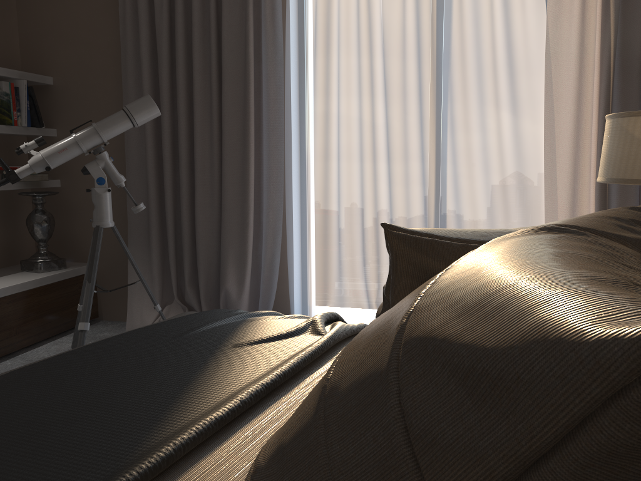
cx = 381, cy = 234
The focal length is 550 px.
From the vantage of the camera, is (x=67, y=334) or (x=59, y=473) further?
(x=67, y=334)

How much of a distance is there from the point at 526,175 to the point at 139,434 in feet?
8.26

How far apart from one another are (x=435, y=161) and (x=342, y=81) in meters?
0.69

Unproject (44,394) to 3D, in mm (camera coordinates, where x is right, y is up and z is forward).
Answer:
(-647, -306, 1059)

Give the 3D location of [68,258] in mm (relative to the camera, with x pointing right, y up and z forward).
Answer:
(-2092, -160, 3687)

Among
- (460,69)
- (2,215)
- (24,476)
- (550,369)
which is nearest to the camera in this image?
(550,369)

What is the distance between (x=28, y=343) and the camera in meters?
3.13

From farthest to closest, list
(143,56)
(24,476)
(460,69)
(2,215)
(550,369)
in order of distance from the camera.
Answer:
1. (2,215)
2. (143,56)
3. (460,69)
4. (24,476)
5. (550,369)

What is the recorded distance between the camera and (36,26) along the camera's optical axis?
3.50m

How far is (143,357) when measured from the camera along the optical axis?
49.5 inches

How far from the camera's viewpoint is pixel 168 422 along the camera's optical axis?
3.07ft

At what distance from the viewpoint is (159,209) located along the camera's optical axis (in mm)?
3365

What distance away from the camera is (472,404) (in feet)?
1.16

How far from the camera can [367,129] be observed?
3.09 meters

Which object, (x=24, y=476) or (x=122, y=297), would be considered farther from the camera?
(x=122, y=297)

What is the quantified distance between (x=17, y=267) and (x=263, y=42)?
84.1 inches

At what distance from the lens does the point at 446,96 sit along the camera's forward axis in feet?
10.1

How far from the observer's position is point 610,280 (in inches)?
13.4

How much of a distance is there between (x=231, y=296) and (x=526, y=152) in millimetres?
1839

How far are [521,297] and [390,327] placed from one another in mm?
171

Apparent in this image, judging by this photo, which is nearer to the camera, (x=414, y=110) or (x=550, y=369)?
(x=550, y=369)

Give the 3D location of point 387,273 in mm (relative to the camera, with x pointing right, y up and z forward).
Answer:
(36, -229, 3287)

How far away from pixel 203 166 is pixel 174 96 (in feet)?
1.59
